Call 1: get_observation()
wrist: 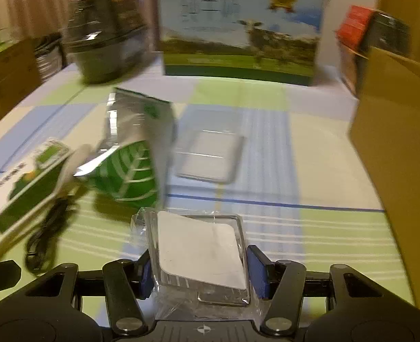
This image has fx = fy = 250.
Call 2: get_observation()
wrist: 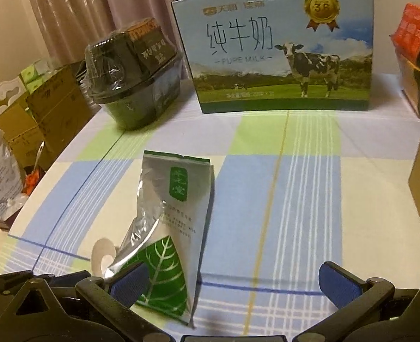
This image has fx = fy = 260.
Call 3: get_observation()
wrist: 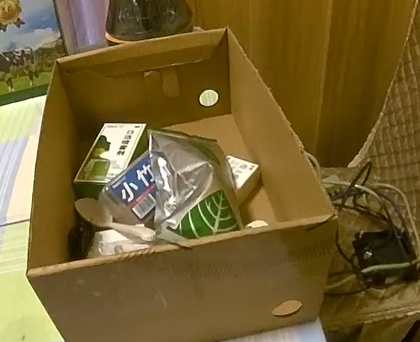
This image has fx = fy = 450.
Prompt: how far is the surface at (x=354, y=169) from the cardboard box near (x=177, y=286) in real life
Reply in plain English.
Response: The estimated distance from the surface at (x=354, y=169) to the cardboard box near (x=177, y=286) is 806 mm.

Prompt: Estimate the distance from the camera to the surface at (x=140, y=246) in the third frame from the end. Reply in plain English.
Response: The range from the camera to the surface at (x=140, y=246) in the third frame from the end is 189 mm.

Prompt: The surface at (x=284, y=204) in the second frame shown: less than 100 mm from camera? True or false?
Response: false

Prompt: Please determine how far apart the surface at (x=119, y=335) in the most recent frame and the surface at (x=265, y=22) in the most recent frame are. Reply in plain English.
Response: The distance of the surface at (x=119, y=335) in the most recent frame from the surface at (x=265, y=22) in the most recent frame is about 727 mm.

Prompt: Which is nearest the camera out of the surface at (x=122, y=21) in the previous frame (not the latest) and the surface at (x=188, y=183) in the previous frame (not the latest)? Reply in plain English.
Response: In the depth comparison of the surface at (x=122, y=21) in the previous frame (not the latest) and the surface at (x=188, y=183) in the previous frame (not the latest), the closer one is the surface at (x=188, y=183) in the previous frame (not the latest).

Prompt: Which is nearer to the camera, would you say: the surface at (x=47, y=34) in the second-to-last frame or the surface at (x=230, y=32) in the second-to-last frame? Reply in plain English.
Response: Of the surface at (x=47, y=34) in the second-to-last frame and the surface at (x=230, y=32) in the second-to-last frame, nearest the camera position is the surface at (x=230, y=32) in the second-to-last frame.

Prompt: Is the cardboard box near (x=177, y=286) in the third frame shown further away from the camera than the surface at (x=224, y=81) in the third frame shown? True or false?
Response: false

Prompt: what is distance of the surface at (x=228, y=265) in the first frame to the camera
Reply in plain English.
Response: The surface at (x=228, y=265) in the first frame lies at roughly 119 mm from the camera.

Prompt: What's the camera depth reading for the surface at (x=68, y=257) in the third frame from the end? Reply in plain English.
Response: The depth of the surface at (x=68, y=257) in the third frame from the end is 175 mm.

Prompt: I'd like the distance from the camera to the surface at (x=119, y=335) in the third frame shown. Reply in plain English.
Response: The estimated depth of the surface at (x=119, y=335) in the third frame shown from the camera is 339 mm.

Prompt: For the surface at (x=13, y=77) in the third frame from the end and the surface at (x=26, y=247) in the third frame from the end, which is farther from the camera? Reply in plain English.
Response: Of the surface at (x=13, y=77) in the third frame from the end and the surface at (x=26, y=247) in the third frame from the end, the camera is farther from the surface at (x=13, y=77) in the third frame from the end.

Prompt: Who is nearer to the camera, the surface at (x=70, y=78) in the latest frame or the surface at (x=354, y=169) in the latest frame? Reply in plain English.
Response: The surface at (x=70, y=78) in the latest frame and the surface at (x=354, y=169) in the latest frame differ in depth, and the closer of them is the surface at (x=70, y=78) in the latest frame.

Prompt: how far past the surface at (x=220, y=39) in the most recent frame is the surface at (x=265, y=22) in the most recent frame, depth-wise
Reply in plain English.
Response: Measured from the camera, the surface at (x=265, y=22) in the most recent frame sits behind the surface at (x=220, y=39) in the most recent frame by 345 mm.

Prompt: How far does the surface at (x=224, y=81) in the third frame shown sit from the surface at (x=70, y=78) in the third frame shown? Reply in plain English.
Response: In the real scene, the surface at (x=70, y=78) in the third frame shown and the surface at (x=224, y=81) in the third frame shown are separated by 193 mm, point to point.

